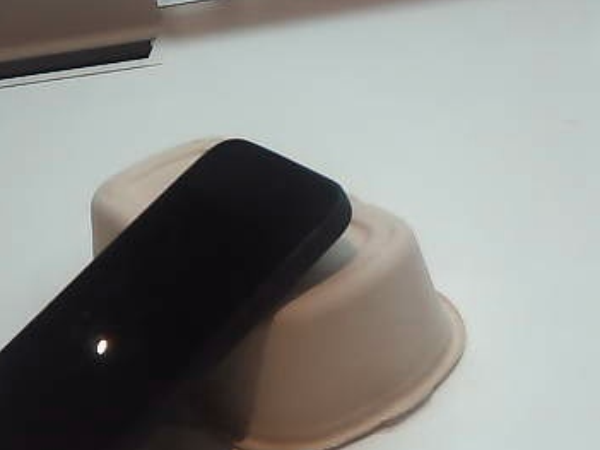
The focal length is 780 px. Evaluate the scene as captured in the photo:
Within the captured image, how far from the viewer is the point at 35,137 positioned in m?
0.541

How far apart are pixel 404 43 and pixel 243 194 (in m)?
0.343

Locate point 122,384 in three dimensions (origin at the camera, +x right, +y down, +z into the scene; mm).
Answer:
(-58, 52, 248)

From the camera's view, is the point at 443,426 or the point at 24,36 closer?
the point at 443,426

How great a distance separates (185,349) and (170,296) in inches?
0.90

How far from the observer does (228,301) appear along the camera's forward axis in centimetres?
25.3

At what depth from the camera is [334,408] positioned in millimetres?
268

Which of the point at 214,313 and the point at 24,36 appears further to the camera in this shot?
the point at 24,36

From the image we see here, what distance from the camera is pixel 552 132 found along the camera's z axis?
441mm

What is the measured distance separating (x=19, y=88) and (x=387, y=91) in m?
0.305

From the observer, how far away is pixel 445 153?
0.439 metres

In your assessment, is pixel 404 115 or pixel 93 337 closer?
pixel 93 337

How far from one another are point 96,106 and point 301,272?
14.32 inches

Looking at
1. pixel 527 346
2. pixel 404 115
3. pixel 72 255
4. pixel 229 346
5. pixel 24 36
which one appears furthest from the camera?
pixel 24 36

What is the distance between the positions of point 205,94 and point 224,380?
0.329m

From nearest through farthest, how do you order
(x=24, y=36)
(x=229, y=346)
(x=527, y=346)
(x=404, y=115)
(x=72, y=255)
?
(x=229, y=346), (x=527, y=346), (x=72, y=255), (x=404, y=115), (x=24, y=36)

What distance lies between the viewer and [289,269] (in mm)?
256

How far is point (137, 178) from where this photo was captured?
0.354m

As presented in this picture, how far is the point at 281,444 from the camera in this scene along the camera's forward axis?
0.888 ft

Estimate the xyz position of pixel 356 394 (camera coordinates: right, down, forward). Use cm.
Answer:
(2.0, 5.9, 27.0)

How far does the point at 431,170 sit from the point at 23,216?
0.765ft

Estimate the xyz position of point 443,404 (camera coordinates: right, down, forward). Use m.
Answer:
(0.052, 0.065, 0.280)

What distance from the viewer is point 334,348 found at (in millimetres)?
264
